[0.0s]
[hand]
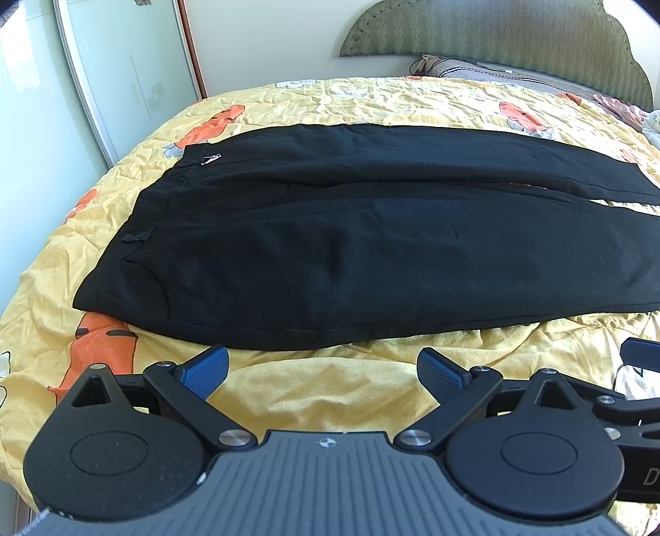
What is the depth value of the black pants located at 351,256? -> 8.6 inches
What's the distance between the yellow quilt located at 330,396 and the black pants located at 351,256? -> 4.0 inches
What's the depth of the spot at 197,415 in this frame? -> 2.6 inches
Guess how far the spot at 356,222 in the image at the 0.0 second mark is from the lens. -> 9.6 inches
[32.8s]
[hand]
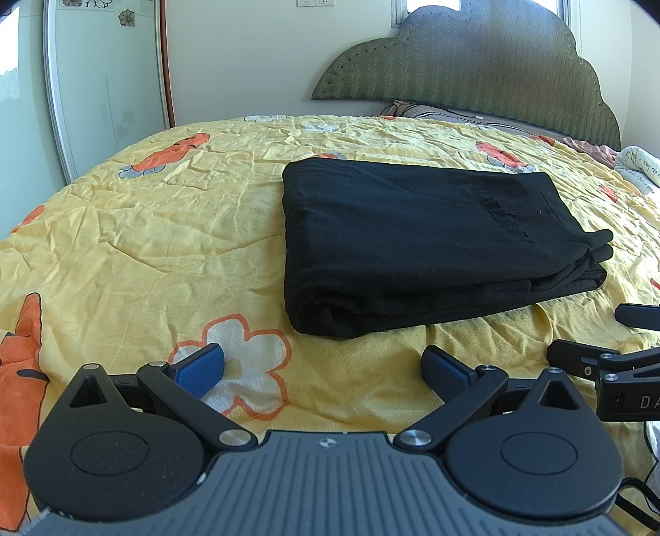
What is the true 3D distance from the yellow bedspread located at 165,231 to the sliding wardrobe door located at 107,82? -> 41.6 inches
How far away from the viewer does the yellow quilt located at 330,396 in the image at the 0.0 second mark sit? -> 6.1 inches
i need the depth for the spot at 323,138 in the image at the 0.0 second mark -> 14.5 inches
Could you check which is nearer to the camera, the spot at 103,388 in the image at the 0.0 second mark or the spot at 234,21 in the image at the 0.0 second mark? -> the spot at 103,388 in the image at the 0.0 second mark
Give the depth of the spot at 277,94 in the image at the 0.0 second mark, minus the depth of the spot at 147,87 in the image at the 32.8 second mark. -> -16.0 inches
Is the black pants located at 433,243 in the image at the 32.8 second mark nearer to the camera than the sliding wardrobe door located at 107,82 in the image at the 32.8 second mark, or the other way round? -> the black pants
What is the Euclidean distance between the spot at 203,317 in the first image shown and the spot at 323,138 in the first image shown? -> 11.0 inches
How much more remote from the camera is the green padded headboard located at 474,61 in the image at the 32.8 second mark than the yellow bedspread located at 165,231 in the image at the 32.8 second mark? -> 33.3 inches
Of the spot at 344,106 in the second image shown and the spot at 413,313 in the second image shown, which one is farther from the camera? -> the spot at 344,106 in the second image shown
